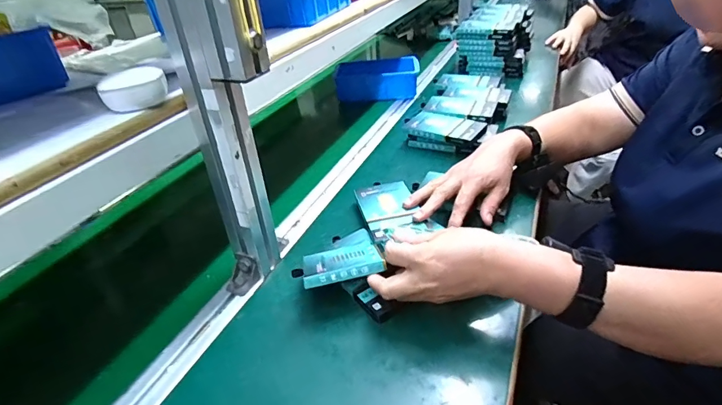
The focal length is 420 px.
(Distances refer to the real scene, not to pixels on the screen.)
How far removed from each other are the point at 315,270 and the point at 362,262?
53mm

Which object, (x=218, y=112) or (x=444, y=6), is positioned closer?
(x=218, y=112)

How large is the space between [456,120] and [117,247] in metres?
0.668

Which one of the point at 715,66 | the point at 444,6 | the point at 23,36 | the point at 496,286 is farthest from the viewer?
the point at 444,6

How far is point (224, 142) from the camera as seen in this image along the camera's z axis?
1.385ft

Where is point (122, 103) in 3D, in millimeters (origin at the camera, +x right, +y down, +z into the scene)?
(-211, -87, 369)

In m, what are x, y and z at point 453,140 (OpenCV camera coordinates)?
(0.163, -0.109, 0.735)

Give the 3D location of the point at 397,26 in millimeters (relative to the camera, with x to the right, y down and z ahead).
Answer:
(143, -683, 1612)

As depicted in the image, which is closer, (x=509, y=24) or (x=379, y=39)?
(x=509, y=24)

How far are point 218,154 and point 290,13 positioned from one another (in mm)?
315

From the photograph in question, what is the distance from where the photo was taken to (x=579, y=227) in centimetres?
95.1

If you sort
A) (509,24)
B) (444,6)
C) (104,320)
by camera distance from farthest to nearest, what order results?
(444,6), (509,24), (104,320)

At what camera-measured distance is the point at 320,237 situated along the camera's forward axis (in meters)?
0.585

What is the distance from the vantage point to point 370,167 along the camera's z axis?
2.465 ft

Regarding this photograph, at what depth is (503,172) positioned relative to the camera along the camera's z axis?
570mm

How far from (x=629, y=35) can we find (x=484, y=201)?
1.226 metres

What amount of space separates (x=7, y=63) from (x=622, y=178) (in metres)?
0.814

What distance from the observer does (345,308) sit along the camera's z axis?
1.543ft

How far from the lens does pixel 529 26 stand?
46.28 inches

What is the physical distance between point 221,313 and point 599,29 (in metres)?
2.003

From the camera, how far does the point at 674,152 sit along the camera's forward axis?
0.601 m

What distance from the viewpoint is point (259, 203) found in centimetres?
48.7

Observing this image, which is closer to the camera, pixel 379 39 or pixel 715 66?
pixel 715 66
